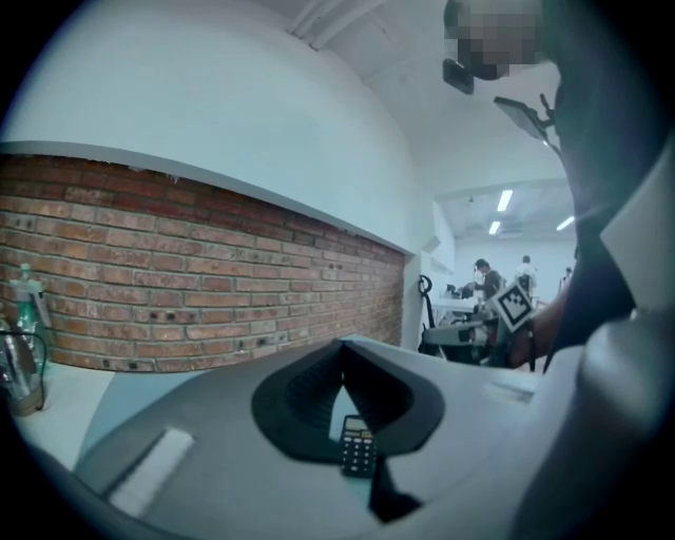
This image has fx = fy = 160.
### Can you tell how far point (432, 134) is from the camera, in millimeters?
1696 mm

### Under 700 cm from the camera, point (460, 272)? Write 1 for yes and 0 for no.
1

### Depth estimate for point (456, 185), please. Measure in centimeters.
150.9 cm

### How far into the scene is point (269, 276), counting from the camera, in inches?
24.7 in

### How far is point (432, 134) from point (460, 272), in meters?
3.894 m

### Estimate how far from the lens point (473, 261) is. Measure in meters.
3.923 m

